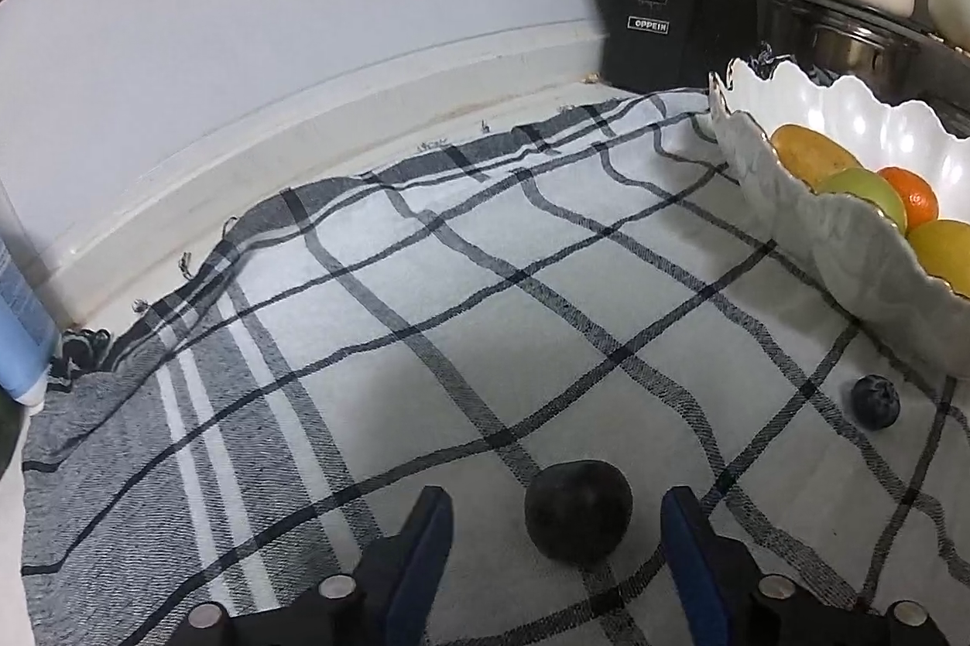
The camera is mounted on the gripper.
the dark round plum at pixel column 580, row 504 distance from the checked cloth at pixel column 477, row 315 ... 9.9 cm
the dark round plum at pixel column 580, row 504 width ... 2.8 cm
